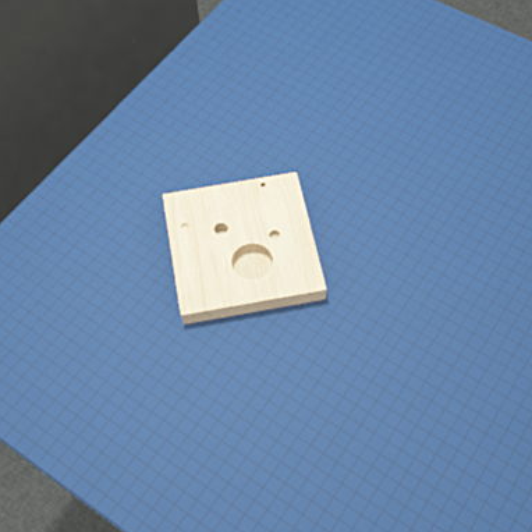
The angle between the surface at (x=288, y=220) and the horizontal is 0 degrees.
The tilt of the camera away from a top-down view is 31 degrees.
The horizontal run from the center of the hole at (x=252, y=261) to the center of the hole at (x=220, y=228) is 6.2 centimeters.
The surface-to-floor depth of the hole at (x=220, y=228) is 1.5 centimeters.
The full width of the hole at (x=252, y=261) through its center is 5.1 centimeters.
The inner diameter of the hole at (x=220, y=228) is 1.8 centimeters.
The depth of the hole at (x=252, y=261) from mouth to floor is 1.7 centimeters.
